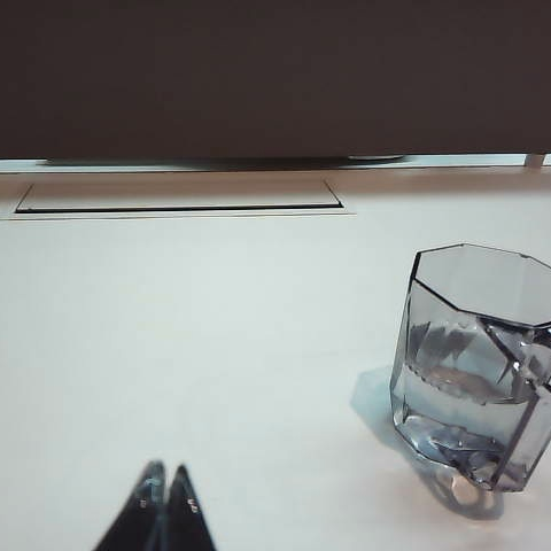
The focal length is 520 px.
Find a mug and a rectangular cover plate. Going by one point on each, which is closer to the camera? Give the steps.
Mug: at (484, 365), depth ~ 23.3 cm
Rectangular cover plate: at (181, 195), depth ~ 63.8 cm
Comparison: 23.3 < 63.8
Answer: mug
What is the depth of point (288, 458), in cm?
29.2
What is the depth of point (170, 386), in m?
0.343
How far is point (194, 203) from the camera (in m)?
0.616
